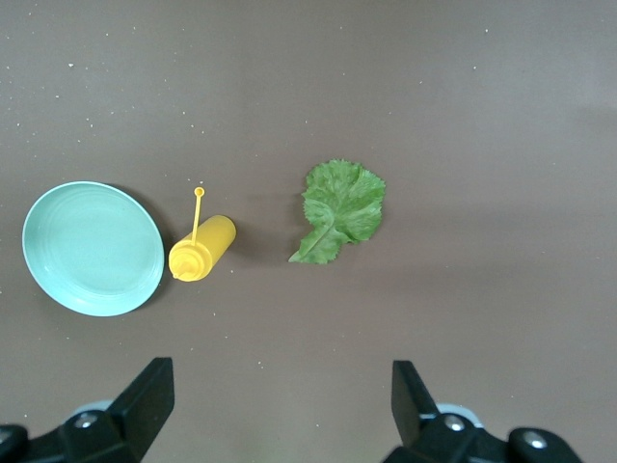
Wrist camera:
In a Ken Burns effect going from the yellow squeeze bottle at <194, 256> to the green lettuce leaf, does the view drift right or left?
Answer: Right
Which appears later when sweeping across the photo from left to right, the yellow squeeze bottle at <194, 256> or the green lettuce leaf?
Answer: The green lettuce leaf
